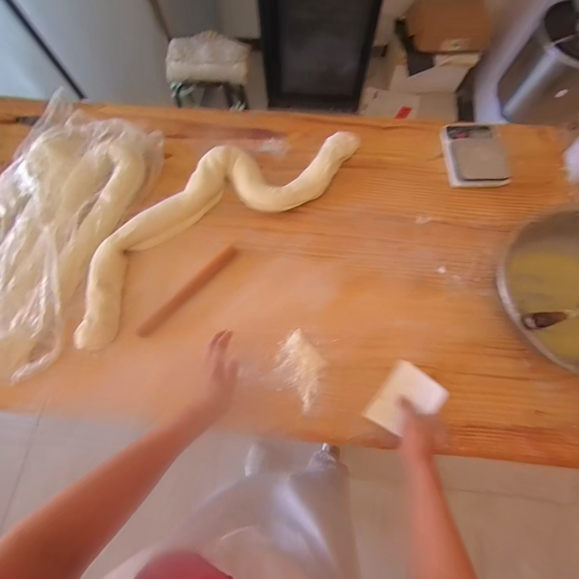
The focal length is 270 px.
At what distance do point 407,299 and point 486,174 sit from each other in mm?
349

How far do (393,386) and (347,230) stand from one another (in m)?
0.353

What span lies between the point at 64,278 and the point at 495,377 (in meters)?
0.927

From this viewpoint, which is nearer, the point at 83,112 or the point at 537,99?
the point at 83,112

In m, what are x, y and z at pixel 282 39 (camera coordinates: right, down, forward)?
(-0.030, -1.038, 1.139)

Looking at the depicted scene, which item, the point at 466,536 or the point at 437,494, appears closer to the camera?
the point at 437,494

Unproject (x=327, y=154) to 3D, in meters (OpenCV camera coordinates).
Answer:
(0.091, -0.321, 0.651)

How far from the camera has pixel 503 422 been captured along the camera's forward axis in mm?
528

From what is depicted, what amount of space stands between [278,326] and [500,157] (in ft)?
2.152

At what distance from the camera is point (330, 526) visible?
21.48 inches

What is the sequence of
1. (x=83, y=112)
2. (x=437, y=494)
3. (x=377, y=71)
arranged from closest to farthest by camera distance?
1. (x=437, y=494)
2. (x=83, y=112)
3. (x=377, y=71)

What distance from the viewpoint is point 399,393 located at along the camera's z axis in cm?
50.2

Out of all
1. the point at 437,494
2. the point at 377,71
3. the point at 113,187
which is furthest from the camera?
the point at 377,71

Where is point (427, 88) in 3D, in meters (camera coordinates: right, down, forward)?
(0.738, -1.077, 1.466)

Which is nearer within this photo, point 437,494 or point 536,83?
point 437,494

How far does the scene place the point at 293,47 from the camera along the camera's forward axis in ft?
3.819

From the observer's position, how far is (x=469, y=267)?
0.610m

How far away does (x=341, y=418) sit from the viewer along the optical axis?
51.9cm

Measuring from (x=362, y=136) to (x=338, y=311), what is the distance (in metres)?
0.446

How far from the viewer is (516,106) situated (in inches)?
46.51

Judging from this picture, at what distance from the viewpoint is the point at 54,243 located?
0.625m

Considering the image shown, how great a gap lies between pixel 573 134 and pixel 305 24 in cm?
143.5

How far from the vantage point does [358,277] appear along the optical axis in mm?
611
